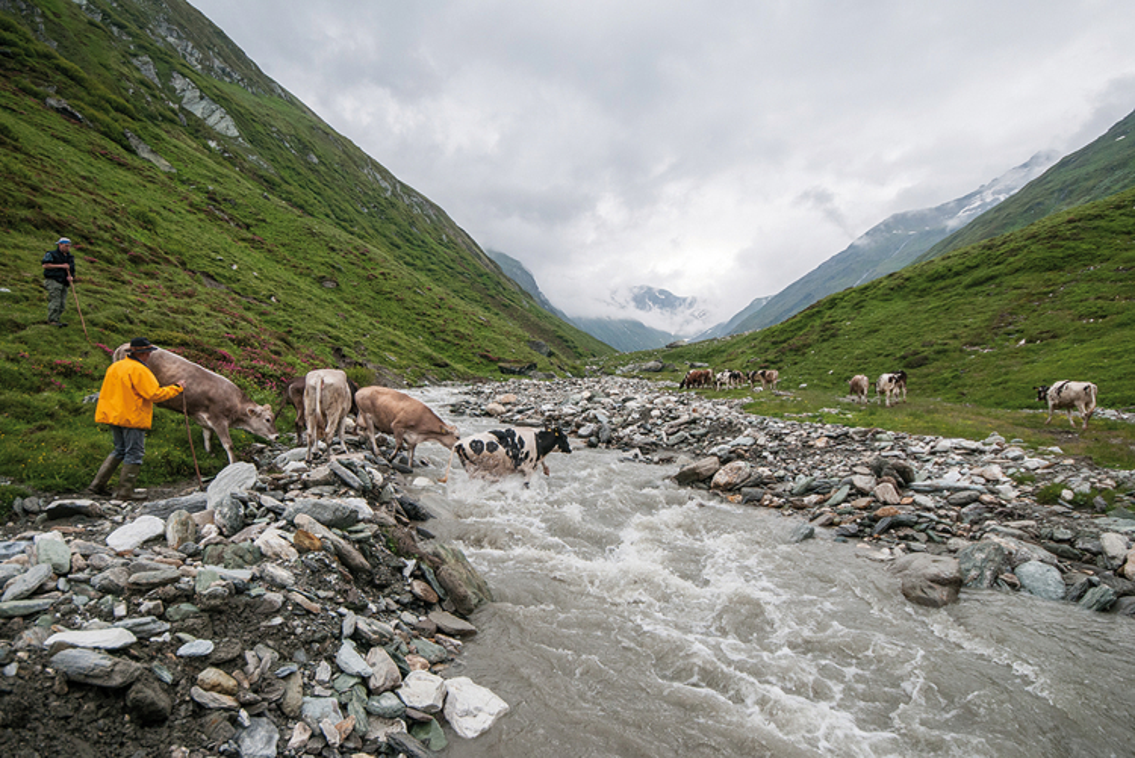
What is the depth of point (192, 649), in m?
4.129
